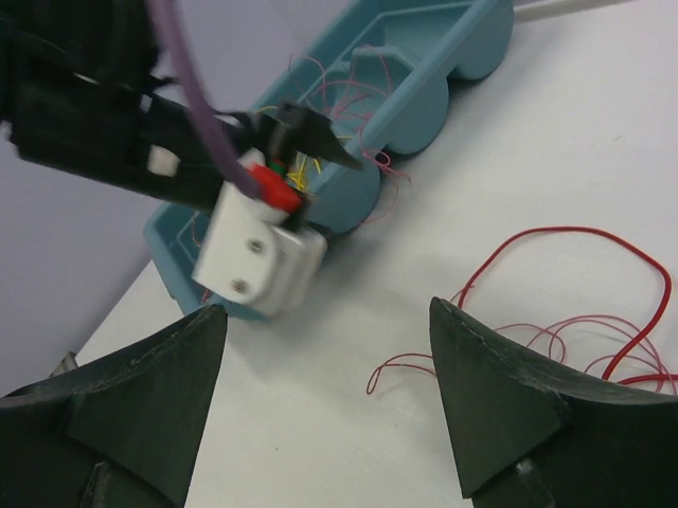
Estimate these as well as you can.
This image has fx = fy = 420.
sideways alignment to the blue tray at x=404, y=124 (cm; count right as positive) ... 7.2
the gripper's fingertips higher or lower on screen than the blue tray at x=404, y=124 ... lower
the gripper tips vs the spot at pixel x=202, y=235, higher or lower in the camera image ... lower
